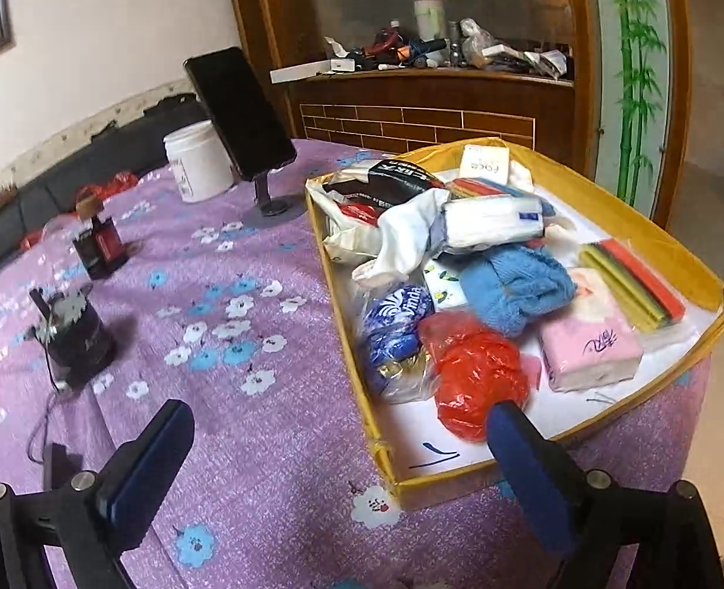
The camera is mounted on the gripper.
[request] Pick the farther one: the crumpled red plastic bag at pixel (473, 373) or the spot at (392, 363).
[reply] spot at (392, 363)
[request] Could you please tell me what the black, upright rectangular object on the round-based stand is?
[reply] It looks like a smartphone with its screen off.
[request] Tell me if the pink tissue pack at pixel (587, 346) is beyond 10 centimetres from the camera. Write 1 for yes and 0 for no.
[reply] 1
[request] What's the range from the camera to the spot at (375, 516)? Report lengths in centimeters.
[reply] 13.9
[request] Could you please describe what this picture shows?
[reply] A two-fingered gripper is facing a table with a purple floral tablecloth, which holds a shallow yellow-edged box of assorted packaged items and cloths, along with a phone on a stand, a white bucket and a few other objects.
